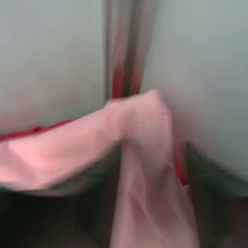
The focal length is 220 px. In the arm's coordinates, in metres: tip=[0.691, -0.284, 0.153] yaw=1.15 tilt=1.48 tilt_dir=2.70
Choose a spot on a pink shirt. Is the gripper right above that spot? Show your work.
Pink shirt: pixel (143, 149)
Where the gripper would land: (145, 167)
Gap right in the picture ≈ -0.003 m
Gap up in the picture ≈ 0.013 m
Picture right, in the arm's axes = (cos(yaw), sin(yaw)) = (cos(1.15), sin(1.15)) = (0.408, 0.913)
Picture up, in the arm's axes = (-sin(yaw), cos(yaw)) = (-0.913, 0.408)
Move = gap right · picture right + gap up · picture up = -0.003 · (0.408, 0.913) + 0.013 · (-0.913, 0.408) = (-0.013, 0.003) m
Target = tip + move = (0.691, -0.284) + (-0.013, 0.003) = (0.678, -0.281) m
Distance to move = √((-0.013)² + 0.003²) = 0.013 m
Lined up (within 0.02 m)? 0.013 < 0.02, so yes
